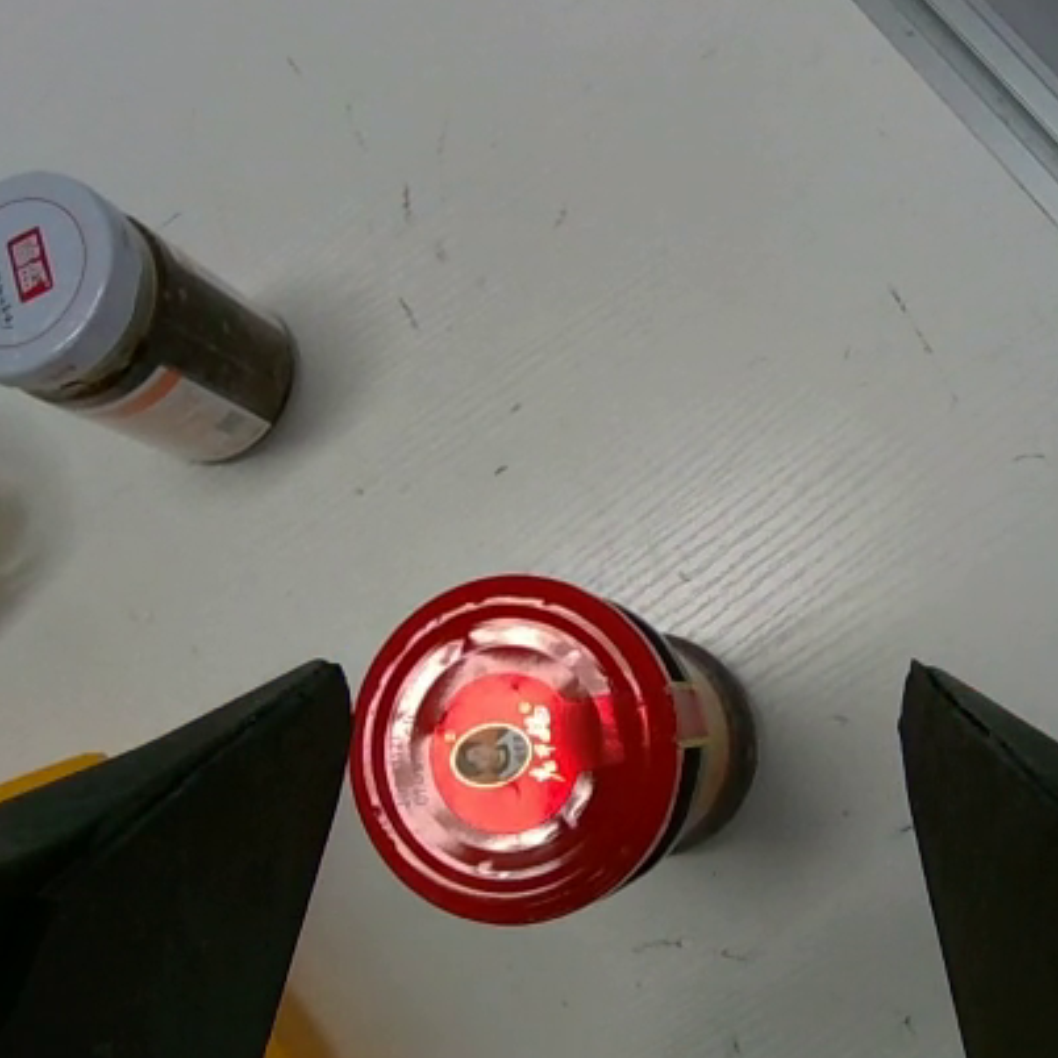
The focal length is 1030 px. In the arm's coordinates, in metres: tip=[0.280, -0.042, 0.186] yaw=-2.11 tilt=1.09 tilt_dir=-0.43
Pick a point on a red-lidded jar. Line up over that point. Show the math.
Red-lidded jar: pixel (546, 746)
Going straight down, the gripper lands at: (683, 709)
Offset right in the picture: about -0.026 m
Offset up in the picture: about -0.007 m
Picture right, in the arm's axes = (cos(yaw), sin(yaw)) = (cos(-2.11), sin(-2.11)) = (-0.513, -0.858)
Picture up, in the arm's axes = (-sin(yaw), cos(yaw)) = (0.858, -0.513)
Move = offset right * picture right + offset up * picture up = -0.026 * (-0.513, -0.858) + (-0.007) * (0.858, -0.513) = (0.007, 0.026) m
Goal = tip + move = (0.280, -0.042) + (0.007, 0.026) = (0.287, -0.016) m
Distance to move = sqrt(0.007^2 + 0.026^2) = 0.027 m
Already lined up (within 0.02 m)? 0.027 >= 0.02, so no
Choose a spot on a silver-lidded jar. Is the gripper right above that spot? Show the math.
Silver-lidded jar: pixel (61, 298)
Going straight down, the gripper lands at: (683, 709)
Offset right in the picture: about -0.180 m
Offset up in the picture: about 0.115 m
Picture right, in the arm's axes = (cos(yaw), sin(yaw)) = (cos(-2.11), sin(-2.11)) = (-0.513, -0.858)
Picture up, in the arm's axes = (-sin(yaw), cos(yaw)) = (0.858, -0.513)
Move = offset right * picture right + offset up * picture up = -0.180 * (-0.513, -0.858) + 0.115 * (0.858, -0.513) = (0.191, 0.095) m
Goal = tip + move = (0.280, -0.042) + (0.191, 0.095) = (0.471, 0.053) m
Distance to move = sqrt(0.191^2 + 0.095^2) = 0.213 m
Lined up (within 0.02 m)? 0.213 >= 0.02, so no
